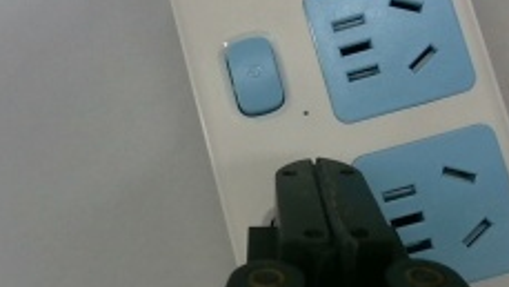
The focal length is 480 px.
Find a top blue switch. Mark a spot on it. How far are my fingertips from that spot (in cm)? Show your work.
Where the fingertips would meet: at (316, 199), depth ~ 11.4 cm
Top blue switch: at (254, 76), depth ~ 11.7 cm
Ahead = object depth - fingertip depth = 11.7 - 11.4 = 0.3 cm
Right of the fingertips ~ -1.5 cm
Down from the fingertips ~ -2.9 cm
Distance = sqrt(ahead**2 + right**2 + down**2) = sqrt(0.3**2 + (-1.5)**2 + (-2.9)**2) = 3.3 cm
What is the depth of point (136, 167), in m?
0.147
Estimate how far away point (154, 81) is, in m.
0.149
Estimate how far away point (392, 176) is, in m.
0.114
